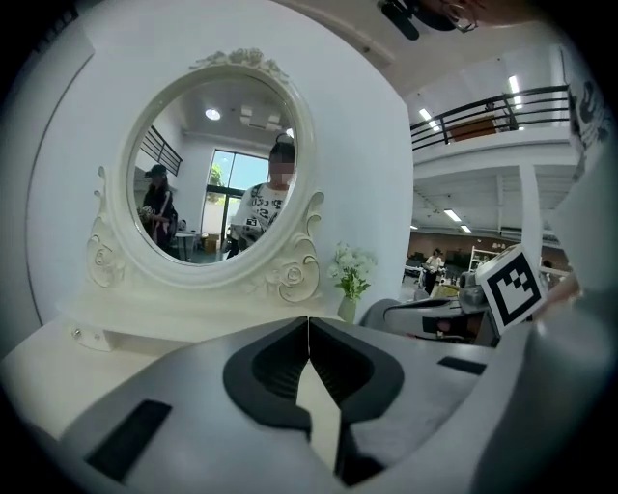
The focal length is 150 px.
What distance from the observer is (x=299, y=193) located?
0.351 m

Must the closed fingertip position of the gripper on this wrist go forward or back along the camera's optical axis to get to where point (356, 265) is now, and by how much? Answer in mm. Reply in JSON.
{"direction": "forward", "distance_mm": 230}

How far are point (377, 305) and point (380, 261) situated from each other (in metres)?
0.221

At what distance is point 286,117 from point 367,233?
47.3 centimetres

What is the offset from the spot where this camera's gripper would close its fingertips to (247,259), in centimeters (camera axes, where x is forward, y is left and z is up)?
(20.5, 14.8, 2.5)

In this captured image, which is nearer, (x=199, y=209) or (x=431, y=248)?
(x=199, y=209)

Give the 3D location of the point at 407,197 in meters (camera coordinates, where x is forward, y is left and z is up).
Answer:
(0.668, -0.516, 0.263)

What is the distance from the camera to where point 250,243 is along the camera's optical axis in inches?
13.48

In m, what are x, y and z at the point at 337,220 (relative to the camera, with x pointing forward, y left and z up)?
(0.457, -0.089, 0.084)

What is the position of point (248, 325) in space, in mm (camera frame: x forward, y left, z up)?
(278, 131, -170)

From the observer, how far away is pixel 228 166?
31.8cm

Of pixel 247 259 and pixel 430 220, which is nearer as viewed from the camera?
pixel 247 259

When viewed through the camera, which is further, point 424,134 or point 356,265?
point 424,134

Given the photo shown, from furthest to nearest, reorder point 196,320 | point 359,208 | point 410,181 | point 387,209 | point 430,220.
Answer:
point 430,220 → point 410,181 → point 387,209 → point 359,208 → point 196,320

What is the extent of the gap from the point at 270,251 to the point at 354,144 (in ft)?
1.588

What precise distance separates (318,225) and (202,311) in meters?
0.365

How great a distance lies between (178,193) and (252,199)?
0.626 feet

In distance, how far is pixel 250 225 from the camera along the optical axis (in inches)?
13.69

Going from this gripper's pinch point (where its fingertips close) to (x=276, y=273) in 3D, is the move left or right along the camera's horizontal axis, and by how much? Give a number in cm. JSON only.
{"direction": "left", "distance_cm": 9.1}

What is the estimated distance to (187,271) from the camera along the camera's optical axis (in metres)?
0.272

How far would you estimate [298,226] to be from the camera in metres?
0.367

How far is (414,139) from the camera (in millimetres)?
2455

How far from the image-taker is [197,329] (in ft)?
0.728

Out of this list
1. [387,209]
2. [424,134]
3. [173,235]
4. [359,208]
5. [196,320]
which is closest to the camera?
[196,320]

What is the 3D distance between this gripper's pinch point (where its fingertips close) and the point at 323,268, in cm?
33.3

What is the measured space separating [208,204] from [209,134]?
0.634ft

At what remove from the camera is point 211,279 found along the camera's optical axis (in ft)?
0.949
